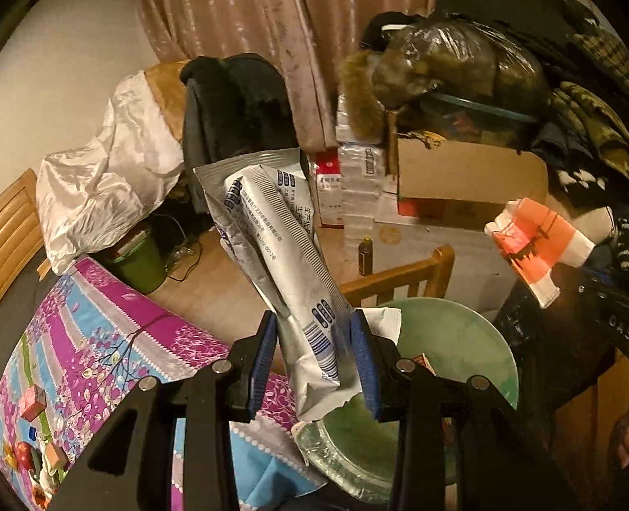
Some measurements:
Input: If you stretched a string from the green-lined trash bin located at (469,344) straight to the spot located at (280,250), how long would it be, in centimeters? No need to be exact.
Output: Roughly 33 cm
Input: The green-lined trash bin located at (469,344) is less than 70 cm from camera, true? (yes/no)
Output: Yes
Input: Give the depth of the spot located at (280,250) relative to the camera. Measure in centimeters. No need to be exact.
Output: Roughly 11 cm
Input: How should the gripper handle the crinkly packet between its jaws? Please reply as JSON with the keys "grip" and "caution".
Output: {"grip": "gentle but steady pressure from both sides", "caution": "avoid squeezing hard, as the thin packaging could crumple or tear"}
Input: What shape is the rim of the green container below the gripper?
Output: Round
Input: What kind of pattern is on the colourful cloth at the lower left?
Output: Stripes with floral designs
